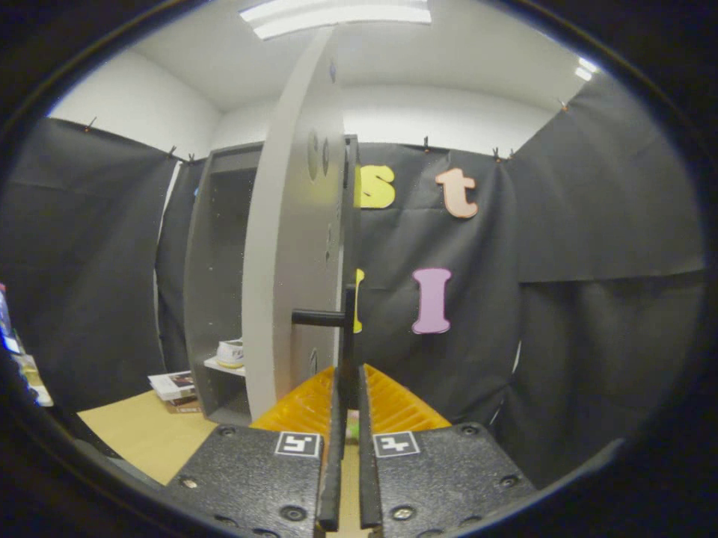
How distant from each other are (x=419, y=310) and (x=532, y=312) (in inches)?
19.60

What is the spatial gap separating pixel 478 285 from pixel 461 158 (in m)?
0.693

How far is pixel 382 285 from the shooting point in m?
1.006

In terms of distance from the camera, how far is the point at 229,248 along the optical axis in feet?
2.159

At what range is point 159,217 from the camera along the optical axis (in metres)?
1.010

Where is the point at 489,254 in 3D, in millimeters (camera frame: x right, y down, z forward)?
(562, -77, 949)

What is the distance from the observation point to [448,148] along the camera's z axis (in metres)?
1.026

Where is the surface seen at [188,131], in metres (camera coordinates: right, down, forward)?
(-1.348, -1.320, 1.300)

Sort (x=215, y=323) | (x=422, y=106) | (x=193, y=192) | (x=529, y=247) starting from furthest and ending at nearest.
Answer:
(x=422, y=106)
(x=193, y=192)
(x=529, y=247)
(x=215, y=323)

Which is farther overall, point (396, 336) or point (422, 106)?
point (422, 106)

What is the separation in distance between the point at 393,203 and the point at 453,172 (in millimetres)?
350

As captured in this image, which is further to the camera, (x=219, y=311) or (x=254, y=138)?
(x=254, y=138)

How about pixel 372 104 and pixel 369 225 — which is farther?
pixel 372 104

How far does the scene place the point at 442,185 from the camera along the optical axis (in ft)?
3.290

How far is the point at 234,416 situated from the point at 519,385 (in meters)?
1.096

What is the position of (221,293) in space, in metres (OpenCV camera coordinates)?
(-0.389, 0.076, 0.616)

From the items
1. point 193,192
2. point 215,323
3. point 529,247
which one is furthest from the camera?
point 193,192

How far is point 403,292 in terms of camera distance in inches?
38.88

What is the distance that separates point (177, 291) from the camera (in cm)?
99.2

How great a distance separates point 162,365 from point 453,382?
154.1 centimetres

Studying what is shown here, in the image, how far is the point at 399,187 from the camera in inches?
40.43

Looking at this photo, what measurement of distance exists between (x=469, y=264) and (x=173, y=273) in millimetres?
1417

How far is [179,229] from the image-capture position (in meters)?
1.044
